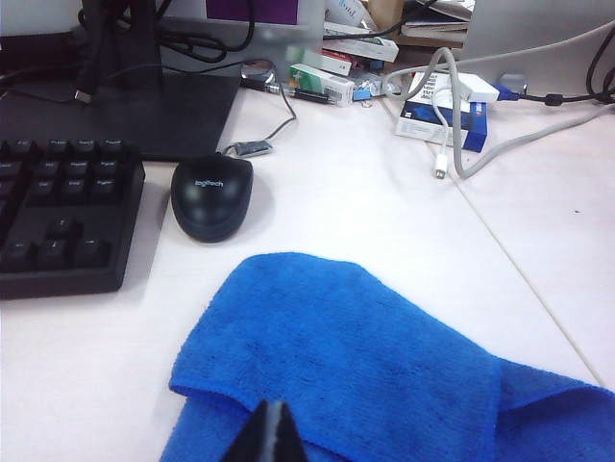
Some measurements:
- end effector to the black mouse axial (cm): 23.5
- the keyboard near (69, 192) fingertip range (cm): 26.3
